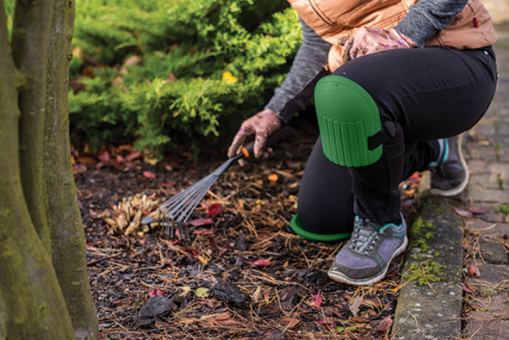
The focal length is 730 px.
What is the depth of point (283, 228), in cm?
201.6
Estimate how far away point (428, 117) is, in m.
1.70
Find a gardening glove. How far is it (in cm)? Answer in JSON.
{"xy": [374, 42], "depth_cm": 168.9}
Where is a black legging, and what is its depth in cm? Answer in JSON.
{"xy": [418, 122], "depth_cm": 170.2}
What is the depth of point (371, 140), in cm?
160.8
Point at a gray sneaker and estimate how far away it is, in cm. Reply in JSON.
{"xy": [368, 252], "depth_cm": 176.4}
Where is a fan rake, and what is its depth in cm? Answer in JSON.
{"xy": [198, 190], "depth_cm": 202.0}
